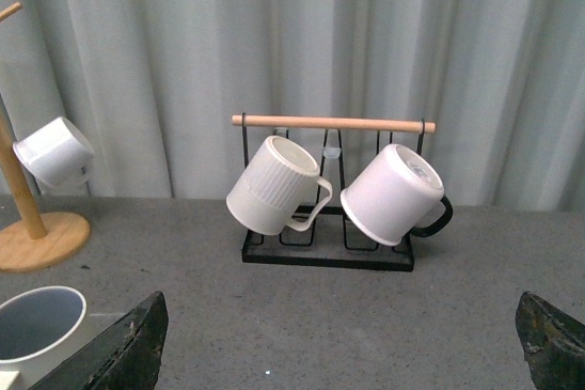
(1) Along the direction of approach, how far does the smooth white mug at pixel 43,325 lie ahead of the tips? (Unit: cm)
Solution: Roughly 20.2 centimetres.
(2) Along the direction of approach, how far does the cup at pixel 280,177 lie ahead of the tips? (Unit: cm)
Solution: Roughly 35.3 centimetres.
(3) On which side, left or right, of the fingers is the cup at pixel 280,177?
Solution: Left.
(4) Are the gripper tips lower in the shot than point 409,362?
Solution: No.
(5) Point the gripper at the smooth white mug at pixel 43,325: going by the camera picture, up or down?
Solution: Down.
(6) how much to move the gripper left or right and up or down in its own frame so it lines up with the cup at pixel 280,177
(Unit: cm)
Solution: 3.0 centimetres to the left / 14.1 centimetres down.
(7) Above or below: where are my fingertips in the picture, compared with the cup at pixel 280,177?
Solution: Below.
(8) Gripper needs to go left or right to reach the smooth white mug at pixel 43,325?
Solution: Left.
